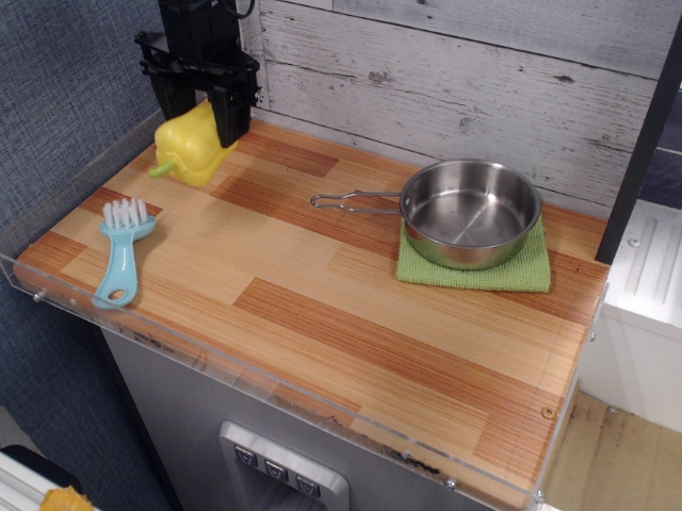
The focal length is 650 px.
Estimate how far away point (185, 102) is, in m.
0.49
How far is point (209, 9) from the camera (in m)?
0.42
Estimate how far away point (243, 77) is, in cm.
44.1
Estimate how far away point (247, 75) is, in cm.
42.8
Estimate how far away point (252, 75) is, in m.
0.43
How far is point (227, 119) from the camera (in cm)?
44.9
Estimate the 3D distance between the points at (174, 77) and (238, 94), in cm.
5.6
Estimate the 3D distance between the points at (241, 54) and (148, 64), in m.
0.07
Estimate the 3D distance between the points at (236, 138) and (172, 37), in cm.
8.2
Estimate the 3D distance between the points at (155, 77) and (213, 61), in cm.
5.5
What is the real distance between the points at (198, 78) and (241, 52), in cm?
3.7
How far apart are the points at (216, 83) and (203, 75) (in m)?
0.02
